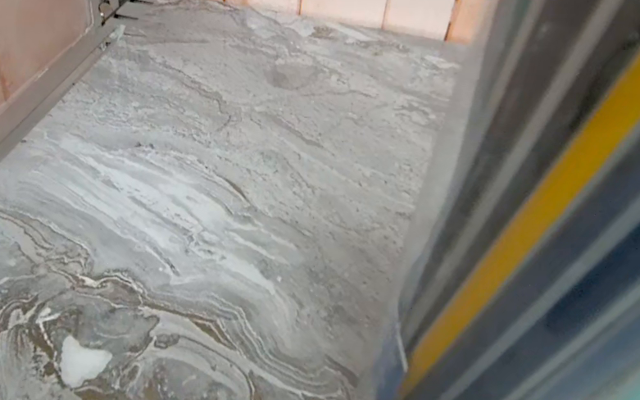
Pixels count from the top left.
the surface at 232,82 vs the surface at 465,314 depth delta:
0.234 meters.
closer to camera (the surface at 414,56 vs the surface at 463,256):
The surface at 463,256.
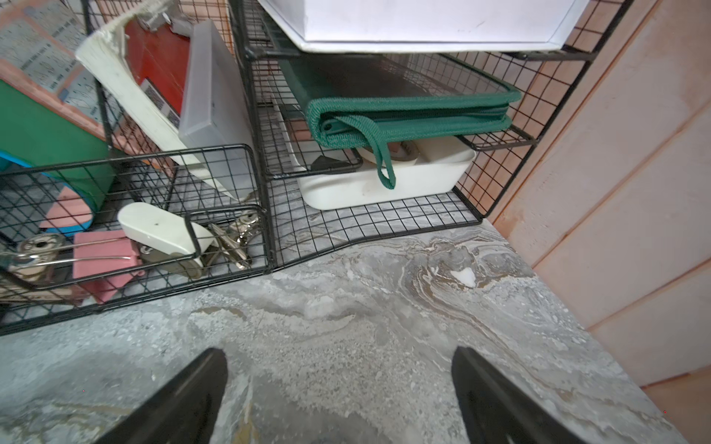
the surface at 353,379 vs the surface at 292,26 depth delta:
0.053 meters.
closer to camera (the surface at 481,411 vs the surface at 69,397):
The surface at 481,411.
